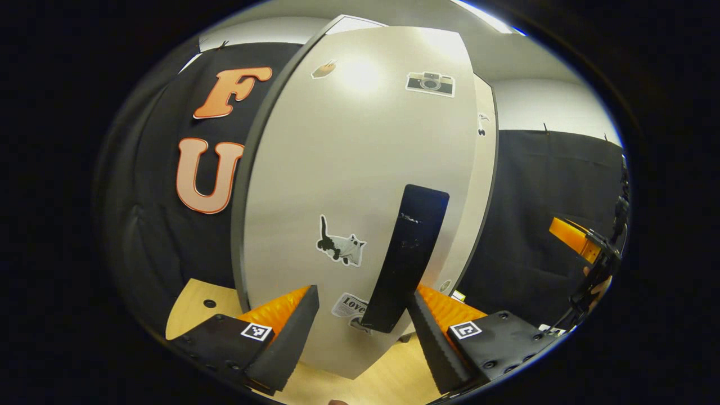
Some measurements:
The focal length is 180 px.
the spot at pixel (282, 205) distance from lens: 0.175 metres
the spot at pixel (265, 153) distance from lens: 0.184 metres
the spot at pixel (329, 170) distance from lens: 0.155 metres
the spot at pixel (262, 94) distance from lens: 0.486 metres
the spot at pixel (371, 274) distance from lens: 0.143 metres
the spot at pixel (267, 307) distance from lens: 0.093 metres
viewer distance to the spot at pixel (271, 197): 0.181 metres
